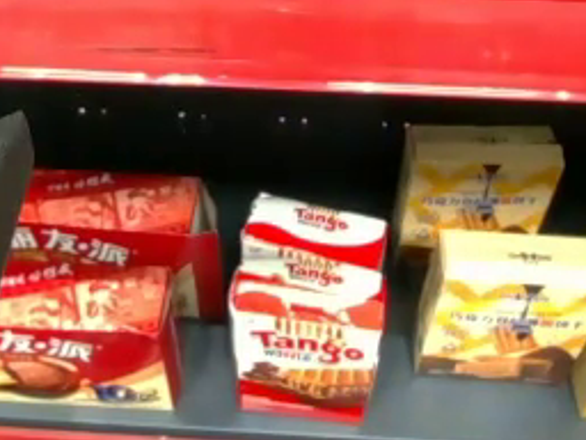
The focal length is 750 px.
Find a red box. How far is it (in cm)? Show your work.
Pixel: (342, 237)
Edges: (246, 225), (385, 237)
Size in the image = √((385 − 246)² + (237 − 225)²) = 140 px
Real size ≈ 9.8 cm
Depth = focal length × real size / size in the image = 750 × 9.8 / 140 = 52.5 cm
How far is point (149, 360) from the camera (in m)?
0.568
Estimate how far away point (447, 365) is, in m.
0.623
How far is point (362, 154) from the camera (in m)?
0.761
